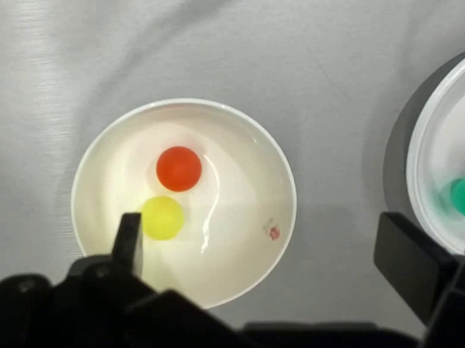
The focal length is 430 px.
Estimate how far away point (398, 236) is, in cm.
14.2
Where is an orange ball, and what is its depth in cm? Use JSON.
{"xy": [178, 165], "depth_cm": 37.1}
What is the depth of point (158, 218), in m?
0.384
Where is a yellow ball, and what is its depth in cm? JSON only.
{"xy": [162, 213], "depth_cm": 38.4}
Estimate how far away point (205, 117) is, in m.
0.357
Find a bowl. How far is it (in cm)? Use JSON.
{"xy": [209, 263], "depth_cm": 39.8}
